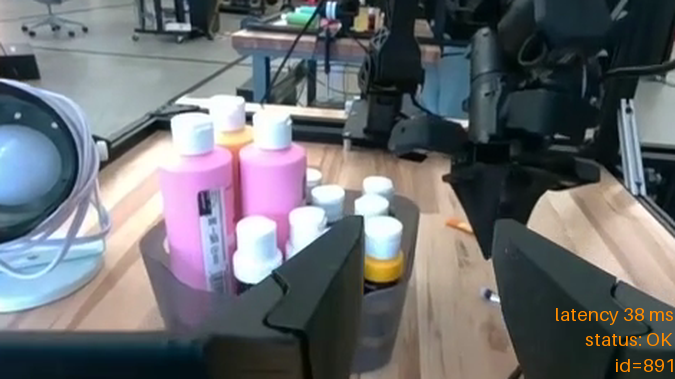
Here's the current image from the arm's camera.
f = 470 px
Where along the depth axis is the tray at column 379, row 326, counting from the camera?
328 mm
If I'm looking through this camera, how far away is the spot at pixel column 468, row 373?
342 mm
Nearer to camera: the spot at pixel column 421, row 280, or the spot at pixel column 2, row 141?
The spot at pixel column 2, row 141
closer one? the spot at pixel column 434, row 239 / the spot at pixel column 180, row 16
The spot at pixel column 434, row 239
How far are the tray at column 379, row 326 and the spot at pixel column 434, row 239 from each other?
202 mm
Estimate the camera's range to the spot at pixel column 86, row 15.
5834 mm
